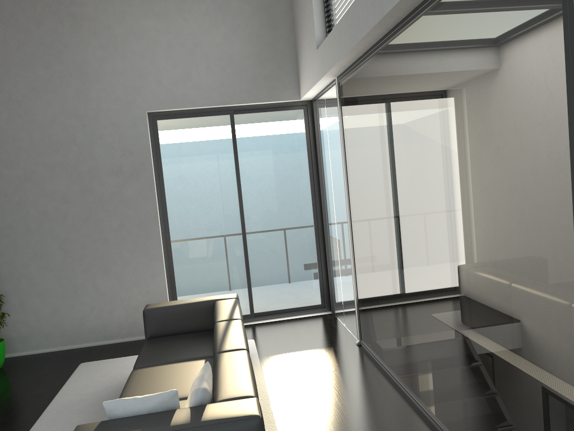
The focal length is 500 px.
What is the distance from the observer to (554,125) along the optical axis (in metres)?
1.88

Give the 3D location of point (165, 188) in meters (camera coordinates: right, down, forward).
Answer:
(-1.48, -0.32, 6.04)

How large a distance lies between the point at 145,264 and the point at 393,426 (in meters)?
3.63

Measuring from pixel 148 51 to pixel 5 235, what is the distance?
8.86 ft

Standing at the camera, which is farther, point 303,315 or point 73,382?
point 303,315

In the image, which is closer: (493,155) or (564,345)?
(564,345)

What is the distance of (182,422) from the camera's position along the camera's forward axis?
2355 mm

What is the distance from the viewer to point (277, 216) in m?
6.29

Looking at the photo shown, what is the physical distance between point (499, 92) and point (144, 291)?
15.9ft

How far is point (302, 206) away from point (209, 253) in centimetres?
131

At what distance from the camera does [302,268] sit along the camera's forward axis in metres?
6.37

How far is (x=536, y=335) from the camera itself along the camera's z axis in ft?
6.99

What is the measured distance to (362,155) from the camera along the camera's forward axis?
14.2 feet

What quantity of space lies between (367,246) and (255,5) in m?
3.36

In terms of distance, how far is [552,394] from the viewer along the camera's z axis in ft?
6.78

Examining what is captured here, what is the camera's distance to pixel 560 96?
1.84m

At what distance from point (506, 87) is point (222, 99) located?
427 cm

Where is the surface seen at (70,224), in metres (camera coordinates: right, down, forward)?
(-2.53, 0.10, 5.82)

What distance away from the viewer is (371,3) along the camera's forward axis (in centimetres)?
327

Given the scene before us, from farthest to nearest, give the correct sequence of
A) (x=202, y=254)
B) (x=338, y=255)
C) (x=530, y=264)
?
(x=202, y=254) → (x=338, y=255) → (x=530, y=264)

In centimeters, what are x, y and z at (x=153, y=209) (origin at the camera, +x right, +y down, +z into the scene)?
(-159, -7, 594)

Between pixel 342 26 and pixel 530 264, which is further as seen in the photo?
pixel 342 26

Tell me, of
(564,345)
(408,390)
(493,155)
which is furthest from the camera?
(408,390)
